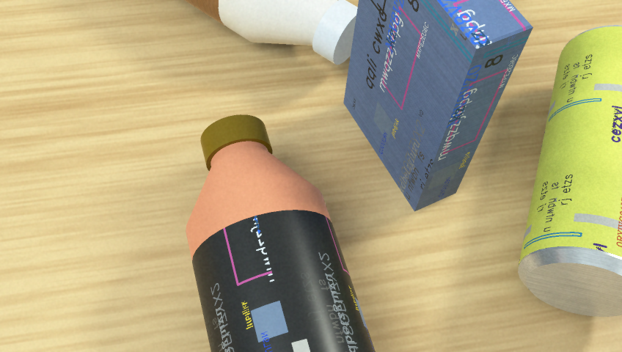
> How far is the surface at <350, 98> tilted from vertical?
0°
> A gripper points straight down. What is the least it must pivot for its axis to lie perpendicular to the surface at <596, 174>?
18°
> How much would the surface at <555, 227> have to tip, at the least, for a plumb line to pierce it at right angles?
47°
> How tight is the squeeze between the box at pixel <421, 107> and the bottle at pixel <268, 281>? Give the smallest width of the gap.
2in
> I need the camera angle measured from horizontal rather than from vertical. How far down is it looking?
59°
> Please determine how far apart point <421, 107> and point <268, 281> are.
4in
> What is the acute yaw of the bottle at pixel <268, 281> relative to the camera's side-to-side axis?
74°
